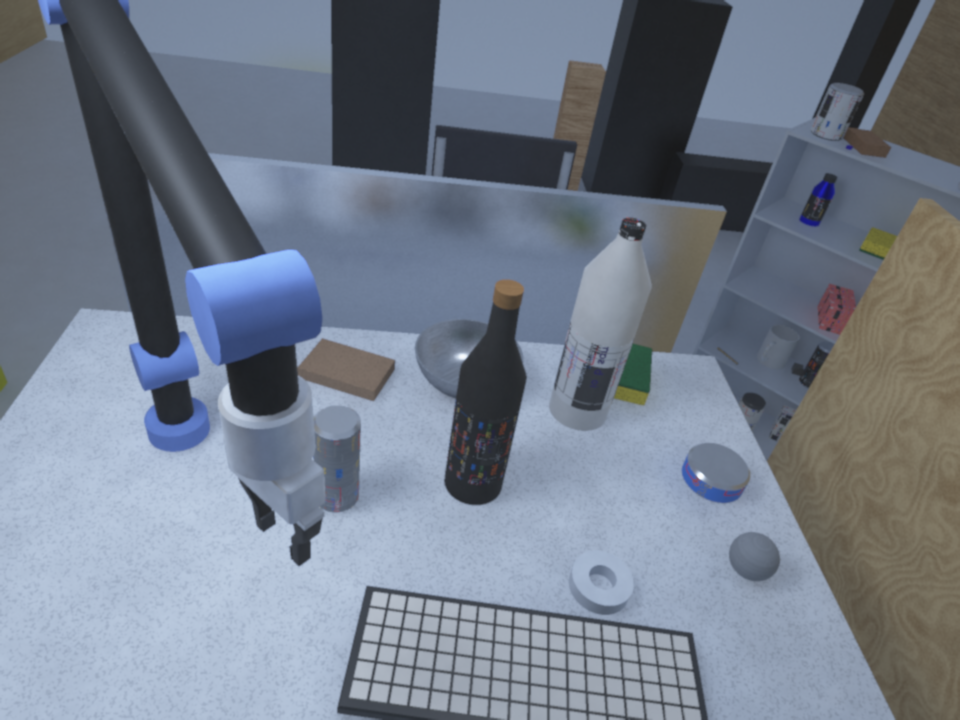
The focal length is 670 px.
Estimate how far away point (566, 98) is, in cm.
247.5
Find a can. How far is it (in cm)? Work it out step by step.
Position in the image: (715, 472)
Edges: (686, 458), (745, 487)
Size in pixels = √((745 - 686)² + (487 - 458)²) = 66 px
Real size ≈ 8.2 cm
Distance from the camera = focal length · real size / size in pixels = 670 · 8.2 / 66 = 83.2 cm
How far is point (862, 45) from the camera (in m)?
2.213
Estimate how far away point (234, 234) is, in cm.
40.8
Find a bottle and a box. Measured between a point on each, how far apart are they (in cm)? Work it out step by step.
Bottle: at (487, 404), depth ≈ 73.7 cm
Box: at (347, 369), depth ≈ 98.1 cm
Gap in the image plane ≈ 20.4 cm
Depth gap = 98.1 - 73.7 = 24.4 cm
Distance = √(gap in the image plane² + depth gap²) = √(20.4² + 24.4²) = 31.8 cm
